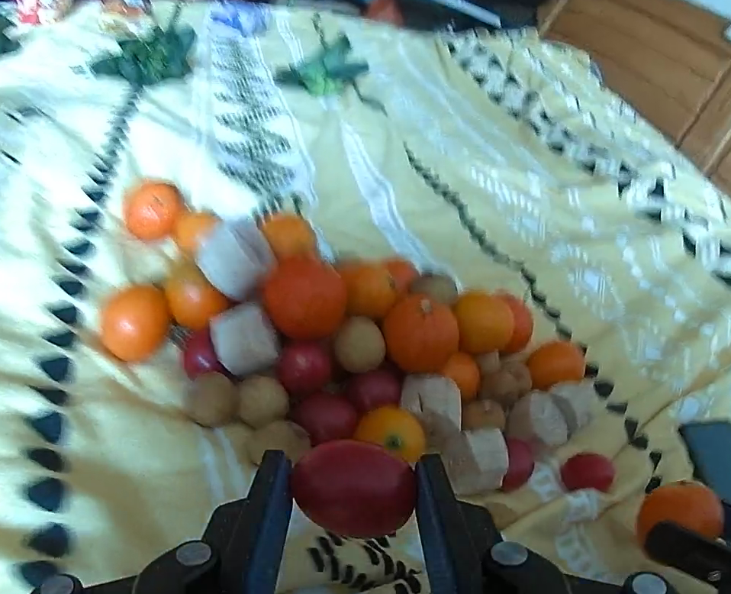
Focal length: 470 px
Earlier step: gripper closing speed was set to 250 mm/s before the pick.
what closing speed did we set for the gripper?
The gripper closing speed was set to 250 mm/s.
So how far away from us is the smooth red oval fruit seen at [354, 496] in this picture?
9.9 centimeters
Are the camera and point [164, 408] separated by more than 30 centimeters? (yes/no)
no
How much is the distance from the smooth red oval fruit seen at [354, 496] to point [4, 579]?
12.4 centimeters
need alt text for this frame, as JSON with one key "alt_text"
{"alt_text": "Black gripper holding a smooth dark red oval object above a pile of orange, red and brown round items and pale blocks on a patterned yellow cloth"}
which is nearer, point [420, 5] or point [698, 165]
point [698, 165]
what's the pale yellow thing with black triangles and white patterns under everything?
It's a patterned cloth spread out under the items.
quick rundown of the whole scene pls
A black two-fingered gripper is holding a dark red oval object in front of a mixed pile of orange, red and brown round items and pale blocks. The pile sits on a creased yellow patterned cloth, with two leafy green items further back. There's a brown wooden surface at the top right, and the image is a bit blurry.
